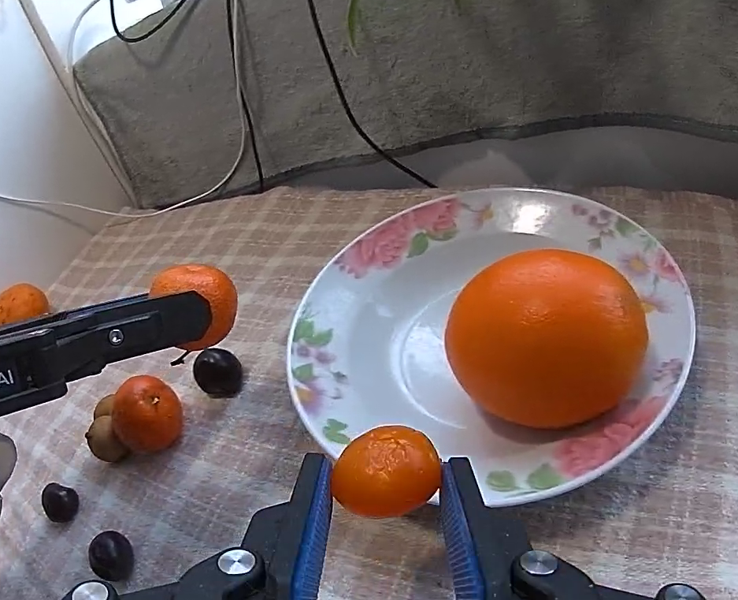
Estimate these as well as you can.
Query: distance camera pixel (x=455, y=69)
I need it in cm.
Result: Roughly 30.0 cm.
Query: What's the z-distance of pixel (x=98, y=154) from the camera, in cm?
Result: Around 49.0 cm.
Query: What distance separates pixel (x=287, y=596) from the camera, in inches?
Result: The depth is 2.7 in.
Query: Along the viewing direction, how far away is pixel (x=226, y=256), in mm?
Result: Estimated at 365 mm.
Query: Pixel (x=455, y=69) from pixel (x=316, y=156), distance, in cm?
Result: About 14.7 cm.
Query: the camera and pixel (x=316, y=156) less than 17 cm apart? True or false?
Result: false
